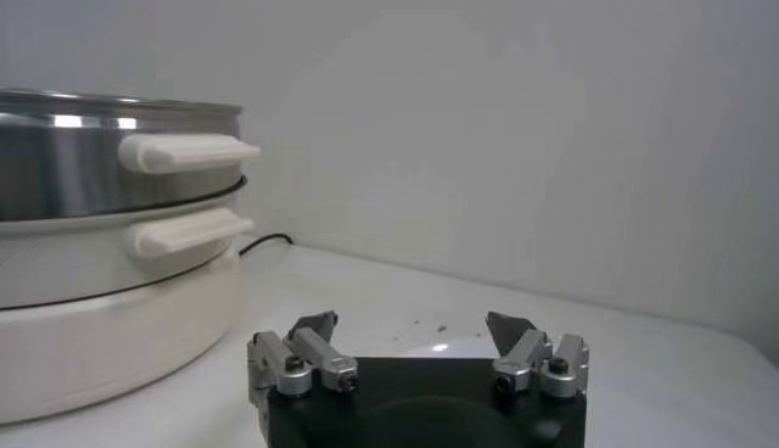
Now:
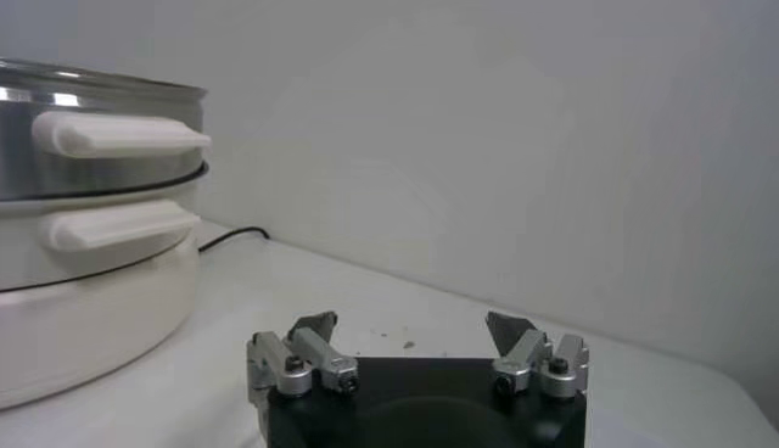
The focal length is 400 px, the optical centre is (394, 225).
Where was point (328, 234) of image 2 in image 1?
[350, 234]
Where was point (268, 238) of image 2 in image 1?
[292, 243]
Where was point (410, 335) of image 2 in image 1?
[441, 320]
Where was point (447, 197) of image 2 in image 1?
[463, 191]
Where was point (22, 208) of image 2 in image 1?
[112, 221]
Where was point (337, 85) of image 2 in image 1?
[352, 93]
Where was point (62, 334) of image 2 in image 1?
[143, 333]
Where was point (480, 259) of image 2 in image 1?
[498, 248]
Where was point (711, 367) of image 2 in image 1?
[725, 332]
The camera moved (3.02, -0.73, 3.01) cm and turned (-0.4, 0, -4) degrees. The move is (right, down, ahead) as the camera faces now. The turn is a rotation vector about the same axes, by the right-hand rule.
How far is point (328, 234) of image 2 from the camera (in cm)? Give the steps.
Same point in image 1: (350, 234)
Lens distortion: small
With the camera's turn undone = (350, 234) rotated by (0.4, 0, 4) degrees = (350, 228)
Shift in x = 350 - 328 = 22 px
Pixels from centre = 350 - 394 = -44 px
Depth = (focal length * move right - pixels from centre * move ahead) / shift = (400 * 3.02 - (-44) * 3.01) / 22 = (1208 - (-132.44)) / 22 = 1340.44 / 22 = 60.9 cm
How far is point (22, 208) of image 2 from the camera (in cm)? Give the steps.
Same point in image 1: (112, 221)
Lens distortion: small
With the camera's turn undone = (112, 221) rotated by (0.4, 0, 4) degrees = (113, 199)
Shift in x = 113 - 22 = 91 px
Pixels from centre = 113 - 394 = -281 px
Depth = (focal length * move right - pixels from centre * move ahead) / shift = (400 * 3.02 - (-281) * 3.01) / 91 = (1208 - (-845.81)) / 91 = 2053.81 / 91 = 22.6 cm
